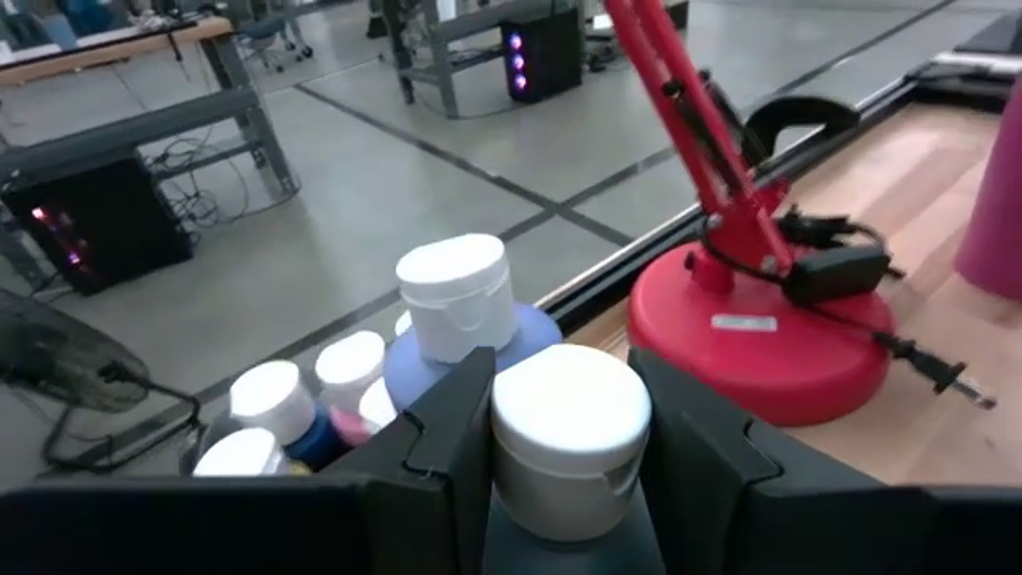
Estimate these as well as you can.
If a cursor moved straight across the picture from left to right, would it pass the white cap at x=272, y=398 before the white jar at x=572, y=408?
yes
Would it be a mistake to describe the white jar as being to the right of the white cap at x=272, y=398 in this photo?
no
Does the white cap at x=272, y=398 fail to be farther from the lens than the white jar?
no
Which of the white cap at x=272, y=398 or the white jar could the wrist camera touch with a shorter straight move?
the white jar
